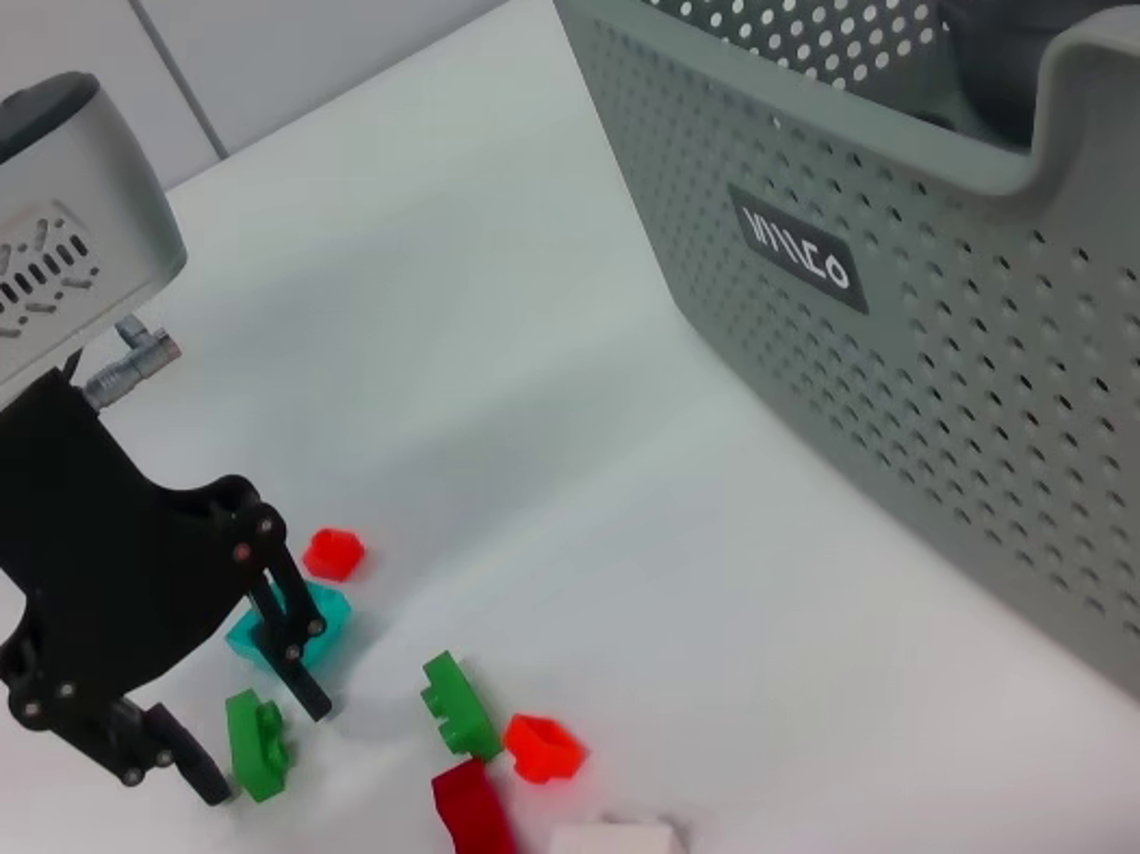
Measure the small green block for me, longest side. In cm, please. Roughly is fine. Number only. 3
Depth of the small green block from the viewer in cm? Roughly is fine. Number only. 39
Does the small green block fit in 4 cm of space side to side? (Y/N) Y
